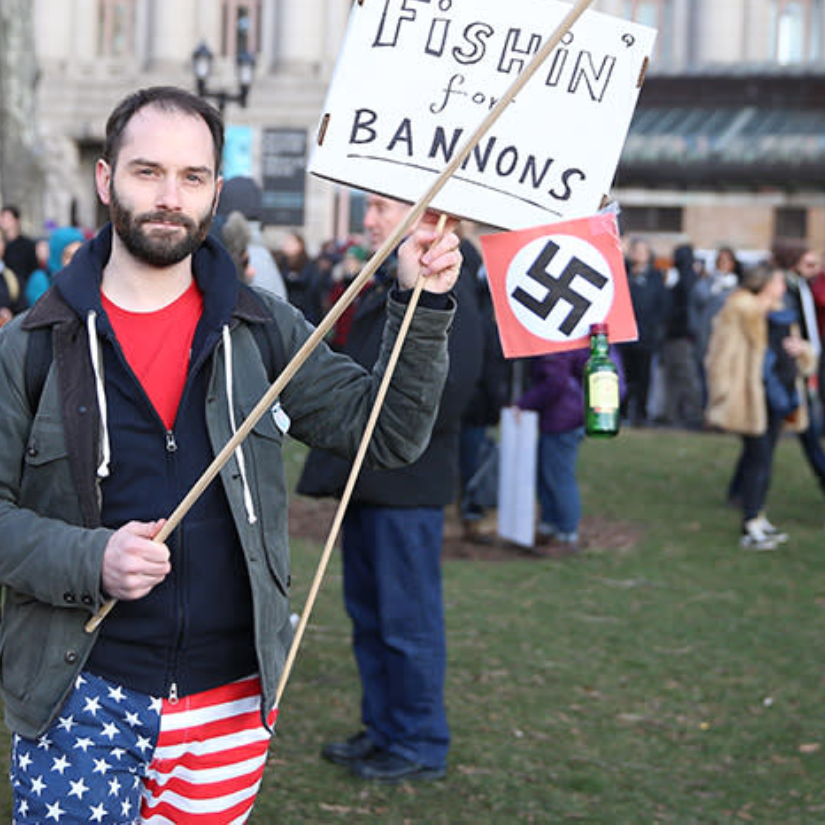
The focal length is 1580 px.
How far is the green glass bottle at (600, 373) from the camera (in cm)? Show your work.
Edges: (601, 322), (603, 437)
Physical size ≈ 32.9 cm
Apparent size = √((603 - 601)² + (437 - 322)²) = 115 px
Distance = focal length · physical size / apparent size = 1580 · 32.9 / 115 = 452.0 cm
